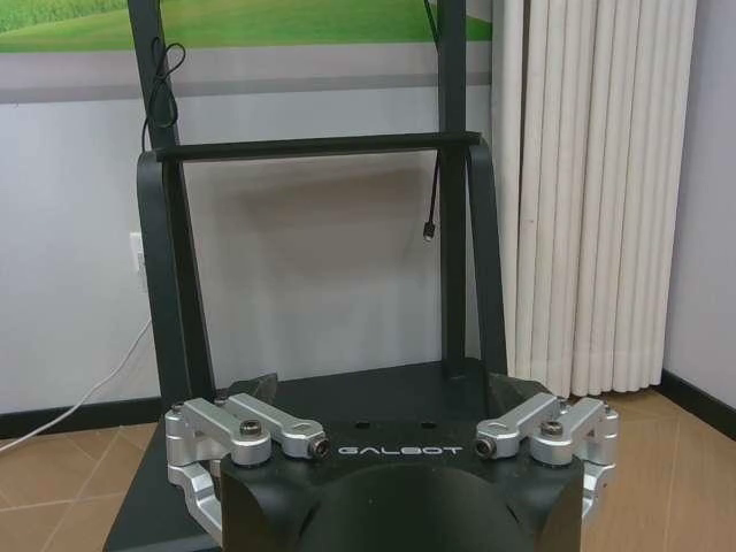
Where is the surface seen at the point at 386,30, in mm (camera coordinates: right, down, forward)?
(50, -492, 884)

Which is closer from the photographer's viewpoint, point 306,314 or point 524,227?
point 524,227

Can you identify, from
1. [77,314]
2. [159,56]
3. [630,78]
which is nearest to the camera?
[159,56]

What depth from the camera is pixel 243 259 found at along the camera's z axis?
0.961m

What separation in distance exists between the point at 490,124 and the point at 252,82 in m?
0.491

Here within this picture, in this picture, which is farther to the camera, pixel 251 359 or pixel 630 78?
pixel 251 359

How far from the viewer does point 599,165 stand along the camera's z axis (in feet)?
2.828

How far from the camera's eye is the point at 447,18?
781 millimetres

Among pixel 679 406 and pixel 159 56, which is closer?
pixel 159 56

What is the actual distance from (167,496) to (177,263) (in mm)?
379

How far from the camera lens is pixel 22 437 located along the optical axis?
3.165 ft

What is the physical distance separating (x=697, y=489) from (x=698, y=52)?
0.794 meters

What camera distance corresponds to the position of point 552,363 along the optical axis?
3.093 feet

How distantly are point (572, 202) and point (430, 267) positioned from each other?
1.045ft

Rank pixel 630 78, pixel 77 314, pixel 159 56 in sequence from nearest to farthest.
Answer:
pixel 159 56 → pixel 630 78 → pixel 77 314

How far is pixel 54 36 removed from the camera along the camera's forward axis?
2.655ft

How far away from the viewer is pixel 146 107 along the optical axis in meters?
0.734

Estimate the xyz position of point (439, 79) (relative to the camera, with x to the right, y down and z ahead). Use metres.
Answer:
(0.146, -0.372, 0.835)

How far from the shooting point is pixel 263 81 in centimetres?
87.8

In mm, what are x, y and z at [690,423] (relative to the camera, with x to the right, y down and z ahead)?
(676, 297, 915)

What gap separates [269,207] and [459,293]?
430 mm

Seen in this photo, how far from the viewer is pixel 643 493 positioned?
743mm

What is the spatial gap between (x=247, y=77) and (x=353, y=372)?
67.0cm
